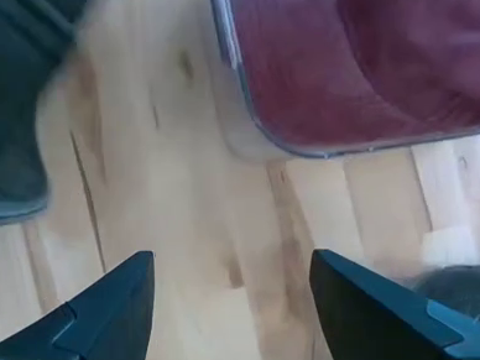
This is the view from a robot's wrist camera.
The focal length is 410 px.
- finger alignment to the hat near x=387, y=63 (inches; use signs: + is left and up): -3.5, 2.0
- the hat near x=387, y=63 forward distance from tips along the tool axis (inches): 5.2
